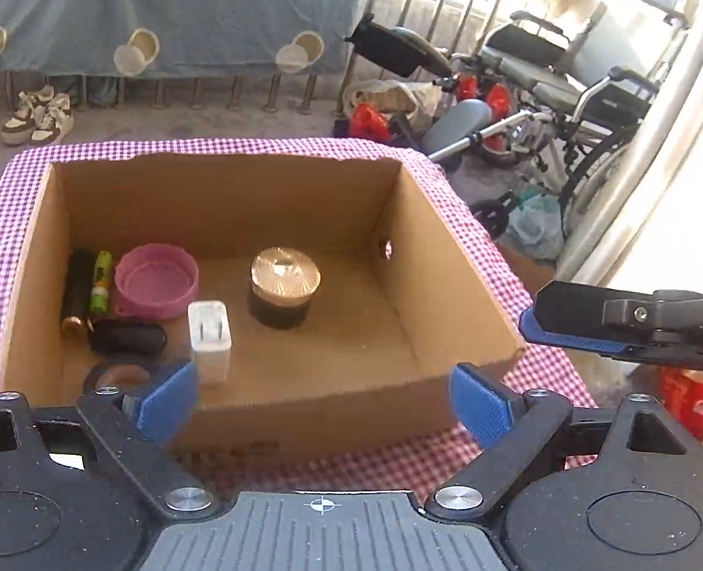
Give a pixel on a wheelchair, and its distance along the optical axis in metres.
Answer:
(567, 90), 1.207 metres

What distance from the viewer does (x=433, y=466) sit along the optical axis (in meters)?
0.331

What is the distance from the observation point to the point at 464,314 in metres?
0.339

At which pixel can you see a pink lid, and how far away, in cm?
(156, 279), 36.0 cm

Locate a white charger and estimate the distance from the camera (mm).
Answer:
[209,340], 296 mm

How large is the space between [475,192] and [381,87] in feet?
1.706

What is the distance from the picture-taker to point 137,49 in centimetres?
124.7

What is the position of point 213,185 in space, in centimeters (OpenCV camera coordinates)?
(-11.2, -8.1, 35.4)

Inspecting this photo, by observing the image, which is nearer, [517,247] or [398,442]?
[398,442]

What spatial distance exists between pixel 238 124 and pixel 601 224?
124.0cm

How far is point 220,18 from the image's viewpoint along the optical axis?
127.8cm

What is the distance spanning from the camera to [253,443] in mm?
251

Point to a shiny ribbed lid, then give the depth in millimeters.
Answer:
(284, 288), 352 millimeters

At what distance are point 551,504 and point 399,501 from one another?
2.3 centimetres

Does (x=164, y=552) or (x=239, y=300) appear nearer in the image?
(x=164, y=552)

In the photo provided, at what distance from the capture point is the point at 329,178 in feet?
1.273

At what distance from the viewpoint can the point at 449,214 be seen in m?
0.566

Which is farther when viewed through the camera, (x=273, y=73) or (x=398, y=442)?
(x=273, y=73)

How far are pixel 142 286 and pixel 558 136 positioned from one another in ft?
3.817

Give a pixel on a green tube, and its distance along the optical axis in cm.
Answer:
(100, 282), 33.5 cm

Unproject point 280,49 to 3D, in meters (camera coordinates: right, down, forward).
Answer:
(-0.244, -0.827, 1.435)

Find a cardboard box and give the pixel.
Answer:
(226, 401)

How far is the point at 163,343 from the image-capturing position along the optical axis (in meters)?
0.320
